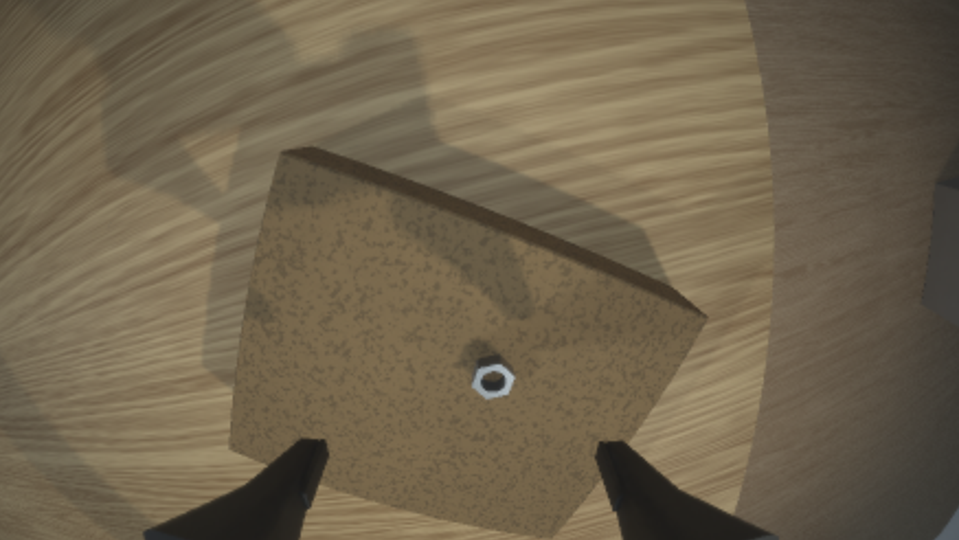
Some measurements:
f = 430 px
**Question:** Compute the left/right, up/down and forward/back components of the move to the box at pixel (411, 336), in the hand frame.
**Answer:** Should be 1.7 centimeters left, 1.9 centimeters up and 3.5 centimeters forward.

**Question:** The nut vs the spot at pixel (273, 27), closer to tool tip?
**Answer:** Looks like the nut.

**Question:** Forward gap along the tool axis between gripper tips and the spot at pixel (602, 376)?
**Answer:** Still 3.6 centimeters.

